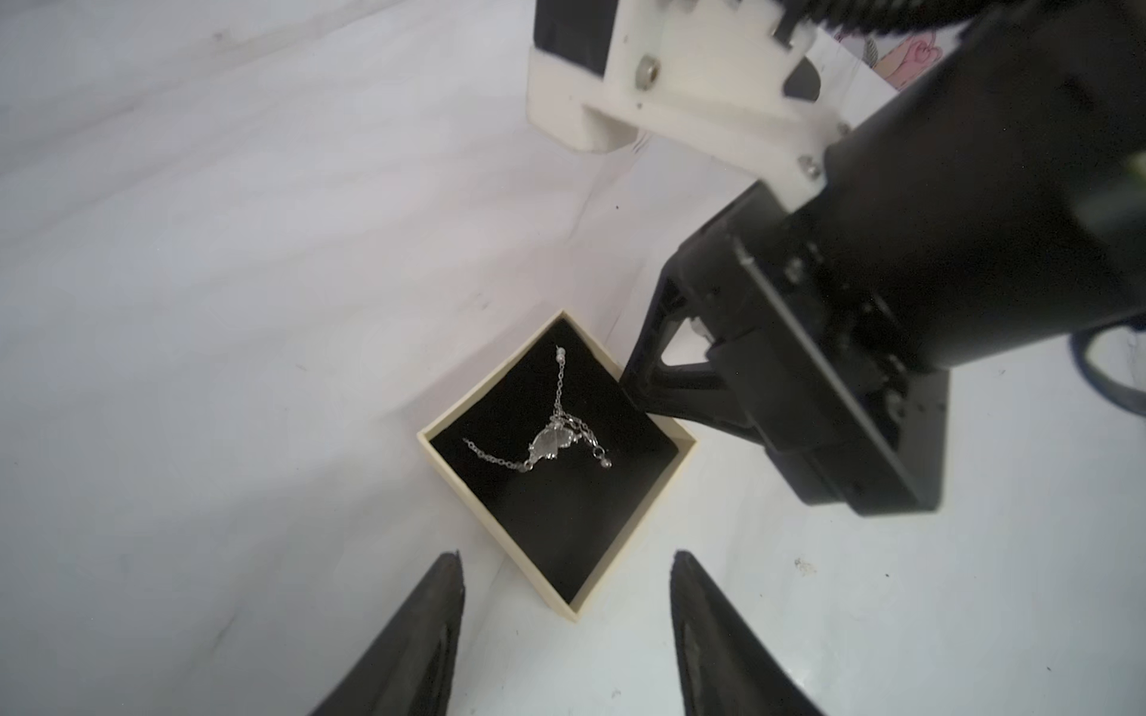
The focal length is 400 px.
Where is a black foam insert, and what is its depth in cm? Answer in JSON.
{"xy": [563, 508], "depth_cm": 16.2}
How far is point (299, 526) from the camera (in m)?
0.159
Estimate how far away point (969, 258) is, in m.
0.068
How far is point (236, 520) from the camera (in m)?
0.156
